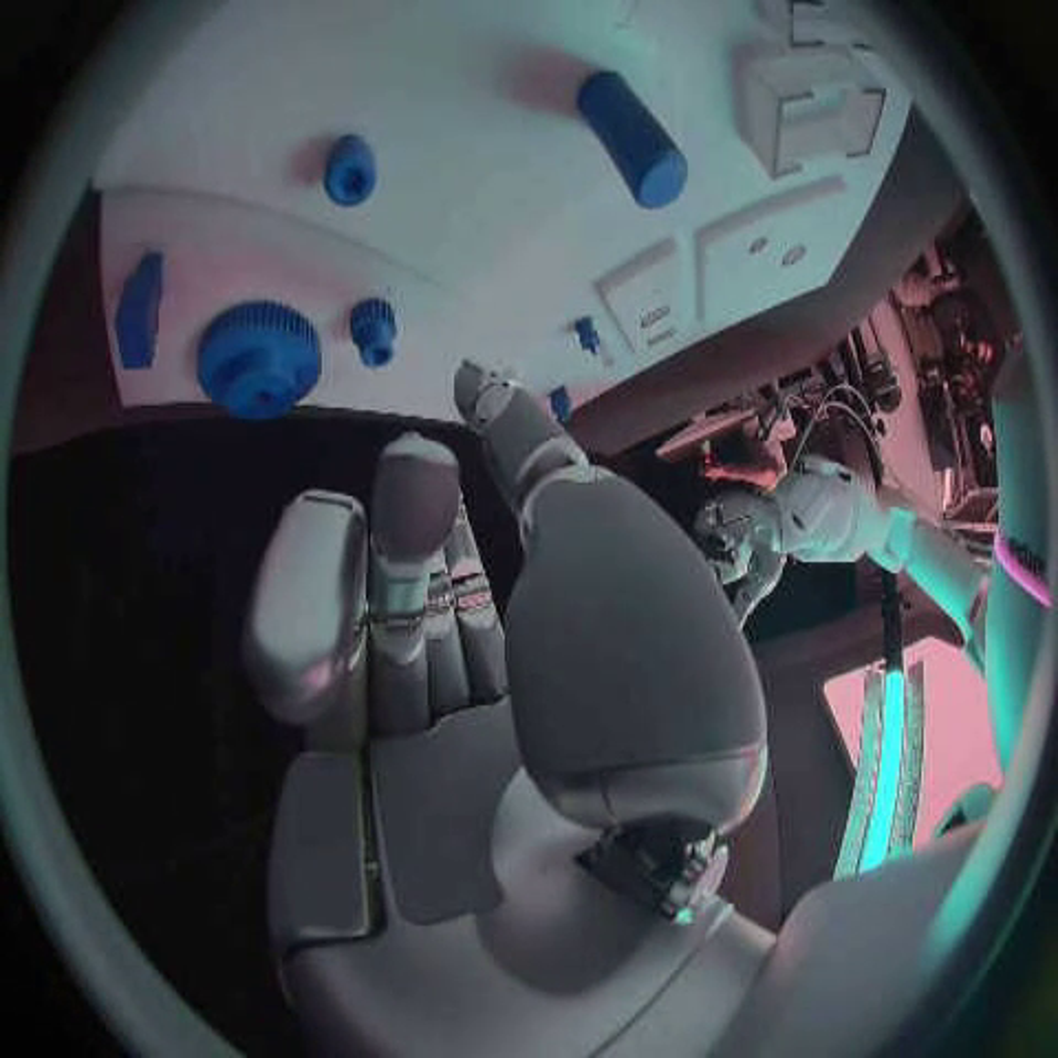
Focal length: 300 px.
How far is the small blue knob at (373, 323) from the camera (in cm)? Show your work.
Physical size ≈ 2.7 cm
Edge pixels: (373, 298), (373, 366)
Size in pixels = 366 - 298 = 68 px
Depth = focal length × physical size / size in pixels = 300 × 2.7 / 68 = 11.9 cm
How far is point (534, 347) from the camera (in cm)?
20.2
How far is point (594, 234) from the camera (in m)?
0.115
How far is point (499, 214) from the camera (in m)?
0.095
